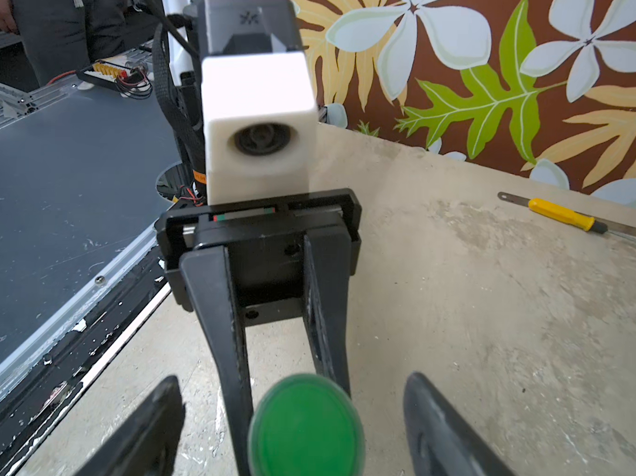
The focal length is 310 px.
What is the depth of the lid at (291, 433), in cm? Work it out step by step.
Real size ≈ 3.2 cm
Edge pixels: (249, 433), (362, 433)
Size in pixels = 362 - 249 = 113 px
Depth = focal length * real size / size in pixels = 310 * 3.2 / 113 = 8.8 cm
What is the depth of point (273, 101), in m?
0.085
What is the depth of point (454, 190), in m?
0.482
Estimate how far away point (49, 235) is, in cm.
41.5
